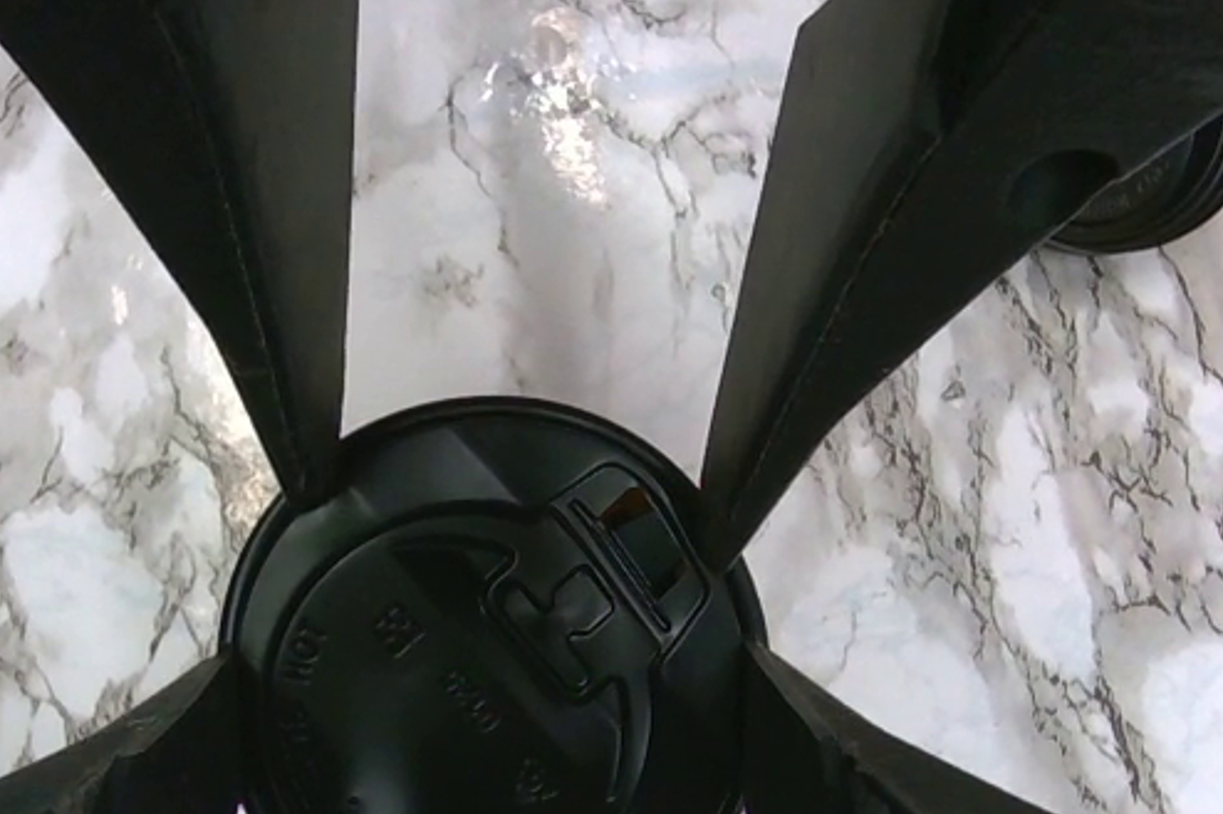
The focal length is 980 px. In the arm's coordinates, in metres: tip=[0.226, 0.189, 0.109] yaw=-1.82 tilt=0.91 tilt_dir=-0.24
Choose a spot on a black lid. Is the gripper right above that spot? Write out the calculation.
Black lid: pixel (486, 644)
Spot straight below the gripper: (494, 680)
Error right in the image ~ -0.001 m
Error up in the image ~ 0.005 m
Image right, in the arm's axes = (cos(yaw), sin(yaw)) = (cos(-1.82), sin(-1.82)) = (-0.247, -0.969)
Image up, in the arm's axes = (-sin(yaw), cos(yaw)) = (0.969, -0.247)
Move = error right * image right + error up * image up = -0.001 * (-0.247, -0.969) + 0.005 * (0.969, -0.247) = (0.005, 0.000) m
New position = tip + move = (0.226, 0.189) + (0.005, 0.000) = (0.231, 0.189) m
Distance to move = sqrt(0.005**2 + 0.000**2) = 0.005 m
Lined up (within 0.02 m)? 0.005 < 0.02, so yes
